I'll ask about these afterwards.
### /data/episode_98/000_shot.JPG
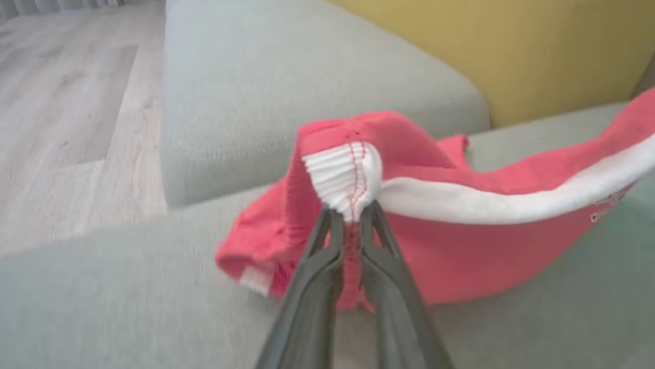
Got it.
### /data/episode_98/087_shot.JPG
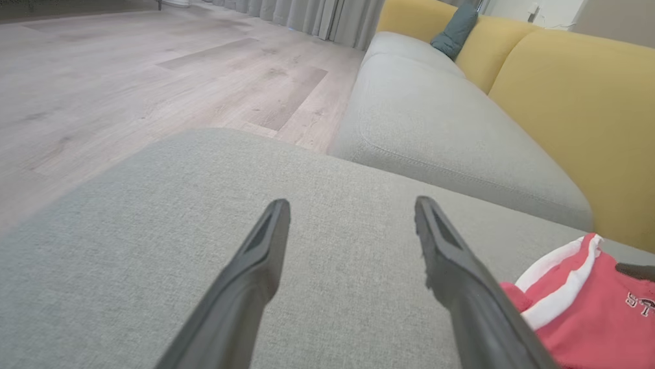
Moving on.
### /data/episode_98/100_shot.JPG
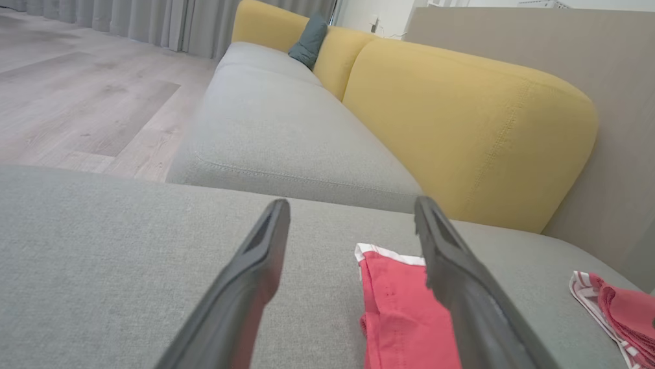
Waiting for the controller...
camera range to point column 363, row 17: 2542 millimeters
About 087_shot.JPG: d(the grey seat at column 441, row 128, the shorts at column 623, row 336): 525 millimeters
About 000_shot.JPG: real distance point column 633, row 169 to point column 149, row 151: 1127 millimeters
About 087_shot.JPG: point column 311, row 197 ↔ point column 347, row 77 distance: 2153 millimeters
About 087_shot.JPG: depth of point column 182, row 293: 222 millimeters
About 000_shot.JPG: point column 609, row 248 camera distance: 217 millimeters
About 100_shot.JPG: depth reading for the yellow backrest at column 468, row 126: 718 millimeters
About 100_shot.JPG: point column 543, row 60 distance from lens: 899 millimeters
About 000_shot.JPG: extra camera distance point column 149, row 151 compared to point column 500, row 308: 827 millimeters
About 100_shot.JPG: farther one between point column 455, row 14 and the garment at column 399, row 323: point column 455, row 14
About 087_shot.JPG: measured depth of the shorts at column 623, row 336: 221 millimeters
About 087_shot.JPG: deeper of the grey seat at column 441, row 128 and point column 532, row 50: point column 532, row 50
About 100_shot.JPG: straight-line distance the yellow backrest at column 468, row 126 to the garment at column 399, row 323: 604 millimeters
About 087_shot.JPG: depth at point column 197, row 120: 1209 millimeters
